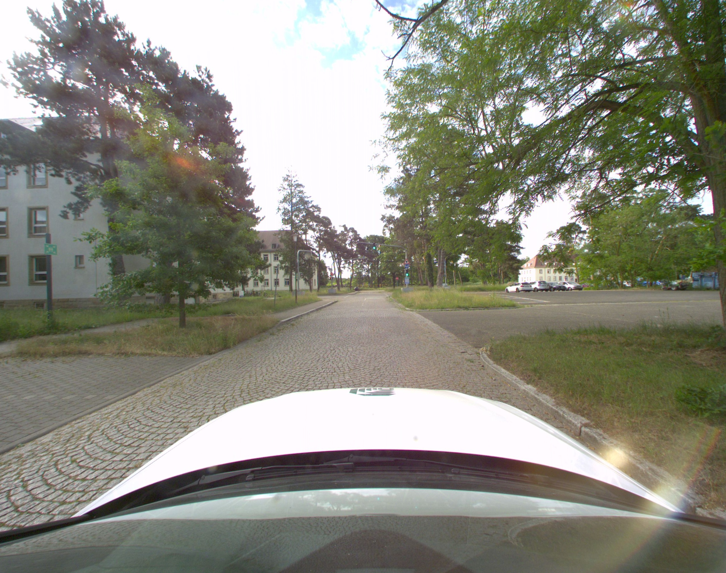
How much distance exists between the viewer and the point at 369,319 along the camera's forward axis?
12.2 m

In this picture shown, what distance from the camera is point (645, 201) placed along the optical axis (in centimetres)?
776

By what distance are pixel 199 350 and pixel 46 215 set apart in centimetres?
2625

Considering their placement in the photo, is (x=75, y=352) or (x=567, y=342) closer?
(x=567, y=342)

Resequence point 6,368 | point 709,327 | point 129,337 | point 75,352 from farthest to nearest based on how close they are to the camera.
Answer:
point 129,337, point 75,352, point 6,368, point 709,327

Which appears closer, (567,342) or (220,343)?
(567,342)

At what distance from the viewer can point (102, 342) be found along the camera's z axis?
7.51 metres

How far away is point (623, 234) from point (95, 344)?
146 feet

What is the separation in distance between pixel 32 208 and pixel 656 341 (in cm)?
3371

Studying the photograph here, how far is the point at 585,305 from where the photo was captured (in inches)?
644

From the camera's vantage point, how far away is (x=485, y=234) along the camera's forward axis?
703 cm

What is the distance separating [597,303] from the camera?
1717 cm

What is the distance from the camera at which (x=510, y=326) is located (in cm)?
926

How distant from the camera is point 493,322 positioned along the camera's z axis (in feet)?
33.8

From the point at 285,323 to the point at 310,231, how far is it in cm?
4056

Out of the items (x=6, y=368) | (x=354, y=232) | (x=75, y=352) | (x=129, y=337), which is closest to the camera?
(x=6, y=368)

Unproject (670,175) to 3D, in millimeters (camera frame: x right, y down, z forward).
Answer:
(2858, -1023, 2570)

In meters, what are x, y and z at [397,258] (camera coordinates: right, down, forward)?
(7.24, -6.37, 66.56)

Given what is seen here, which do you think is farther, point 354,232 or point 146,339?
point 354,232

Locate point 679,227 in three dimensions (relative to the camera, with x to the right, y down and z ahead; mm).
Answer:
(2333, -426, 2033)

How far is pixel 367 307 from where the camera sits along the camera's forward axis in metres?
19.5

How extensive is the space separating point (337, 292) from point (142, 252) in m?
44.9

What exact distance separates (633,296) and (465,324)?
2045cm
